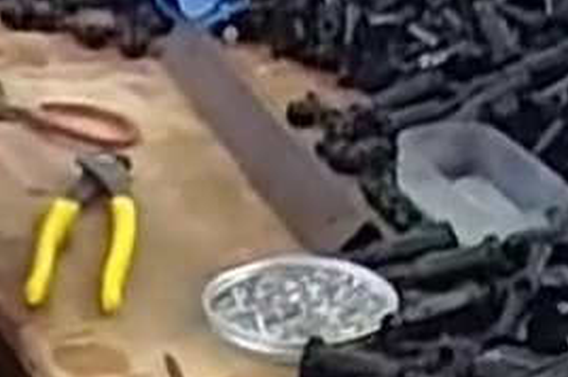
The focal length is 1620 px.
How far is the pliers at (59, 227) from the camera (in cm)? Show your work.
Edges: (79, 159), (46, 301)
Physical span across the view ≈ 7.6 cm
Span in the image = √((79 - 46)² + (301 - 159)²) = 146 px
Distance from the camera = focal length · physical span / span in the image = 1620 · 7.6 / 146 = 84.3 cm
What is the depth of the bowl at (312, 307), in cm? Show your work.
Edges: (212, 331), (384, 279)
Physical span across the view ≈ 8.8 cm
Span in the image = √((384 - 212)² + (331 - 279)²) = 180 px
Distance from the camera = focal length · physical span / span in the image = 1620 · 8.8 / 180 = 79.2 cm
